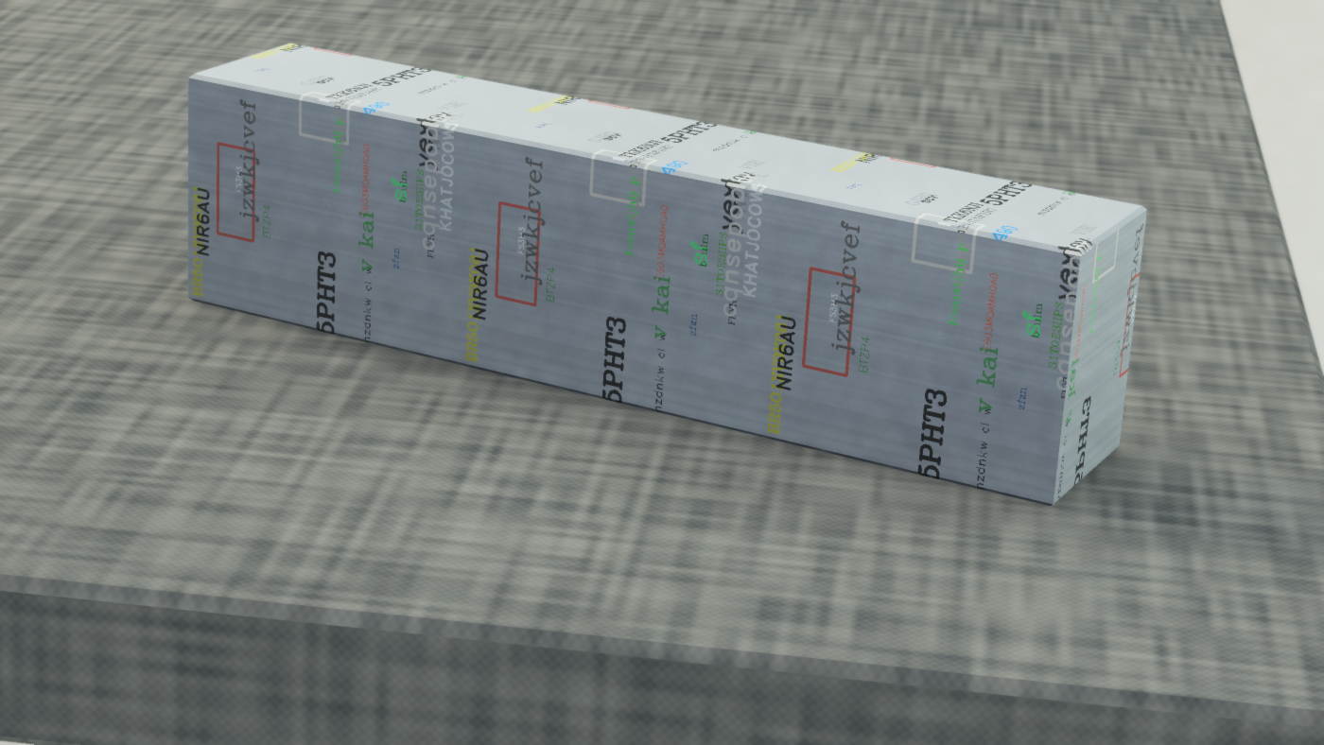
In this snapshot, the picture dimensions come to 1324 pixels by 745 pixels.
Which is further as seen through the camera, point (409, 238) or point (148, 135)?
point (148, 135)

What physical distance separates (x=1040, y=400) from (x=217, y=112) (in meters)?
0.179

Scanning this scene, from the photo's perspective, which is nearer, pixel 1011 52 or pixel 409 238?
pixel 409 238

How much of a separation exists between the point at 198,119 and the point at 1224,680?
243mm

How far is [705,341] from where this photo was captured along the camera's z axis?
545mm

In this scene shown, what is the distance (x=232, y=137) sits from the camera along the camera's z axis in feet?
1.912

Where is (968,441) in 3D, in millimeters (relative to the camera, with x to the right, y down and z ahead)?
(55, 12, 524)

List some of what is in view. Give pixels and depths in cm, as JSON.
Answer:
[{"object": "box", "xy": [671, 264], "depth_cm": 54.3}]

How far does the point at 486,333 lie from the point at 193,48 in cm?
26.3

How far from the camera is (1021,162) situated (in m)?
0.738

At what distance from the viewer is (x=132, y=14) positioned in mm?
832

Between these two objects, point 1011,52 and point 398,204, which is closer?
point 398,204

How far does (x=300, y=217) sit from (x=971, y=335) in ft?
0.470

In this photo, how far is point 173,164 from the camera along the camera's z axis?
2.271 feet

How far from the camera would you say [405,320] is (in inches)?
22.65

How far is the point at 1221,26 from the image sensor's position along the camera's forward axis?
0.898 meters

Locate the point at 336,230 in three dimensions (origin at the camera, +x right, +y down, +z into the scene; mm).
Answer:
(-64, -28, 577)

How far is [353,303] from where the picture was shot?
0.580 meters
